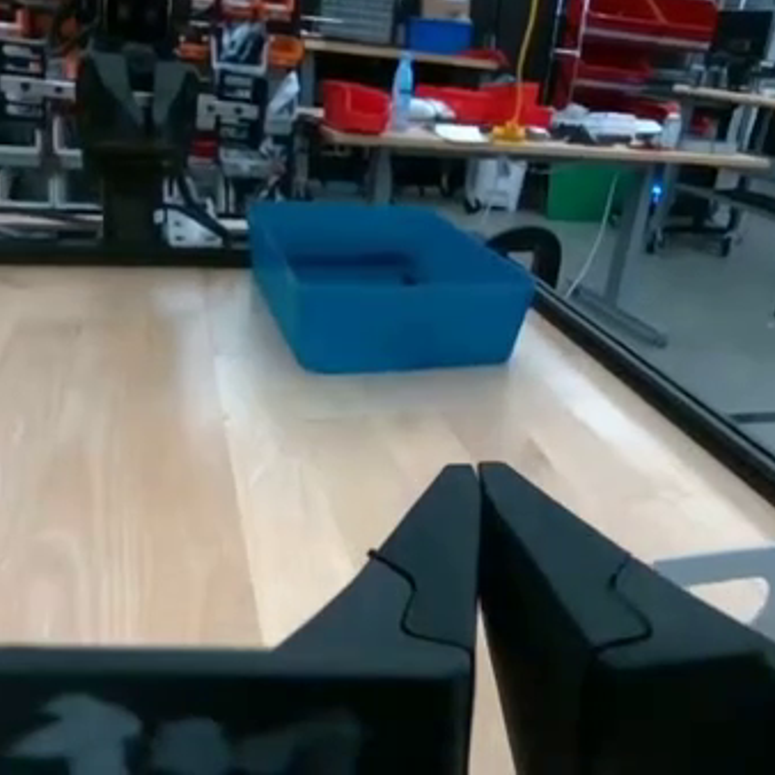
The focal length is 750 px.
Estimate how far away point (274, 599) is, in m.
0.319
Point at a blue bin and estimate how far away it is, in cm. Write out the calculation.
Position in the image: (439, 37)
Edges: (406, 36), (471, 36)
Span in the image = 471 - 406 = 65 px
Physical span ~ 36.2 cm
Distance = focal length * physical span / span in the image = 750 * 36.2 / 65 = 417.7 cm
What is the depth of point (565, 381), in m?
0.555
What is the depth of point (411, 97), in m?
2.395
